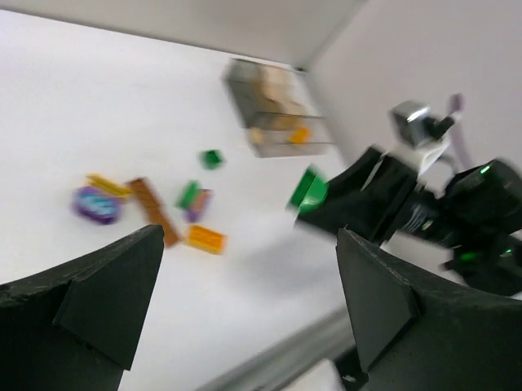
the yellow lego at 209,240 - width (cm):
3.6
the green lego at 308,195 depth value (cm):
35.1
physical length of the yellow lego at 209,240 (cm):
6.4
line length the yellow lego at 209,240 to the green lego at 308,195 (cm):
25.1
